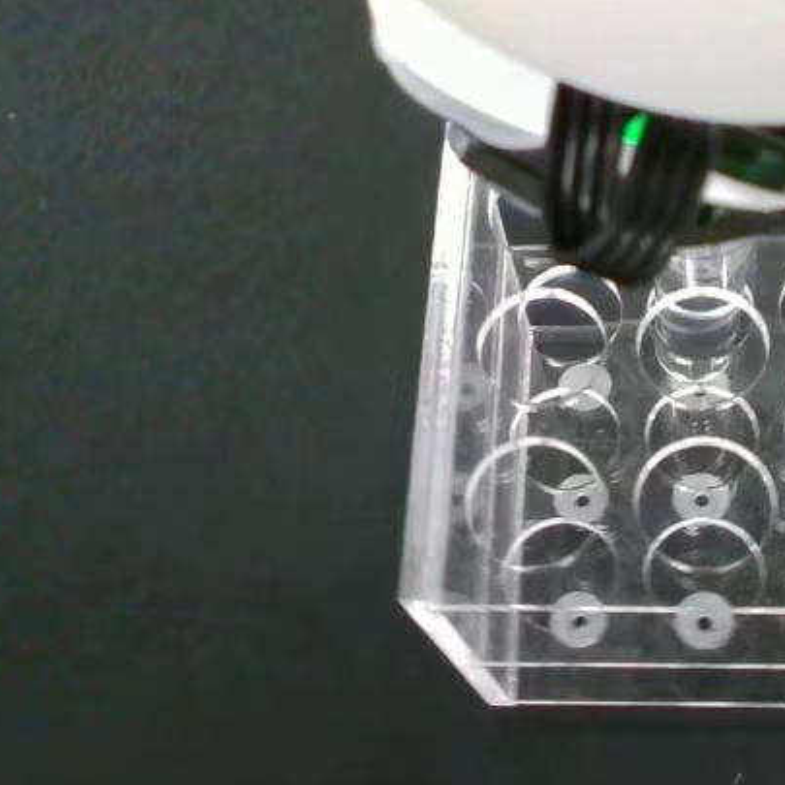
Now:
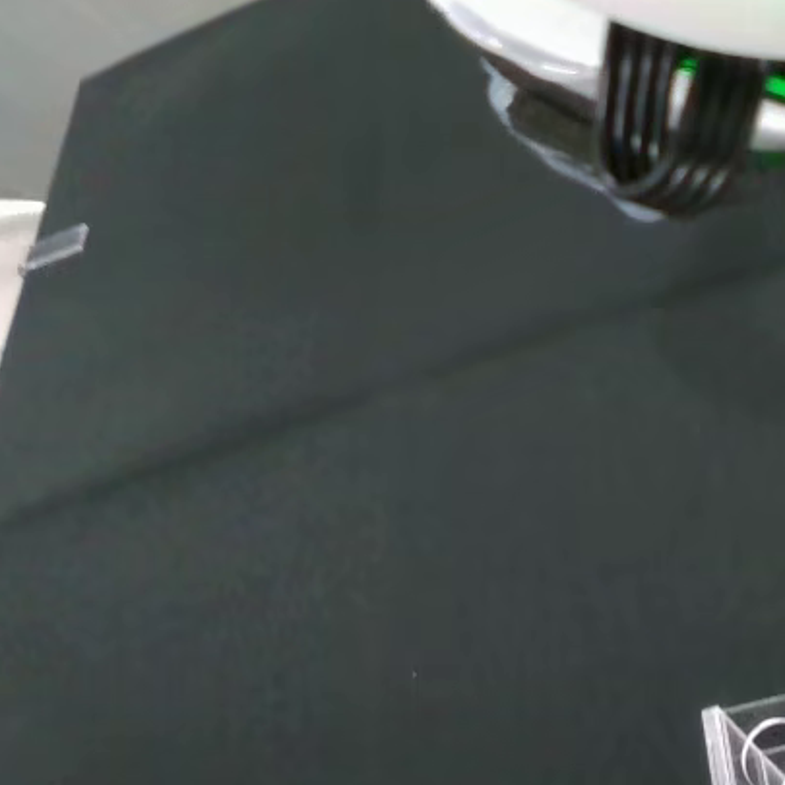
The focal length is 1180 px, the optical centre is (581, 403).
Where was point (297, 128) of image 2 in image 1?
out of view
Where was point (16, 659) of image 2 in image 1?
out of view
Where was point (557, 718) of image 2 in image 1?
[223, 196]
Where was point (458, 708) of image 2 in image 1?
[77, 155]
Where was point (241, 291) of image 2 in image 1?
out of view
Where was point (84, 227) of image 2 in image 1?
out of view
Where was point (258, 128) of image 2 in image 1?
out of view
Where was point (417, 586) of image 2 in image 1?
out of view
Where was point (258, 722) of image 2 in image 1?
out of view
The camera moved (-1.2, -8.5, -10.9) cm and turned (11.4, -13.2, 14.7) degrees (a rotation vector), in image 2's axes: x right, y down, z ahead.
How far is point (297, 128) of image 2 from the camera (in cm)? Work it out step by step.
Same point in image 1: out of view, so can't triangulate
Estimated depth ≈ 66.3 cm
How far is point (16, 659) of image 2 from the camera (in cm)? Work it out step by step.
Same point in image 1: out of view, so can't triangulate
Estimated depth ≈ 52.7 cm
